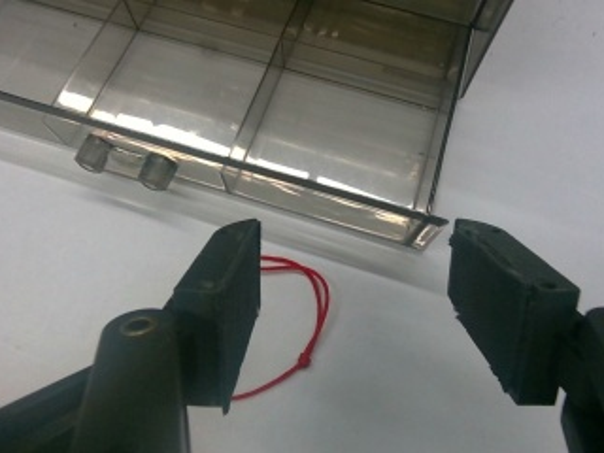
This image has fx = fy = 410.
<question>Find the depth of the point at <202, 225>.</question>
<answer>Roughly 0.160 metres.</answer>
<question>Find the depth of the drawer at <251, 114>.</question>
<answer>Roughly 0.179 metres.</answer>
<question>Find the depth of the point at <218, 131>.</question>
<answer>Roughly 0.176 metres.</answer>
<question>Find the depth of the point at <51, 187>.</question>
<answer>Roughly 0.166 metres.</answer>
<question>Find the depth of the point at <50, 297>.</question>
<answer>Roughly 0.149 metres.</answer>
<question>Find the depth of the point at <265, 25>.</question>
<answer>Roughly 0.199 metres.</answer>
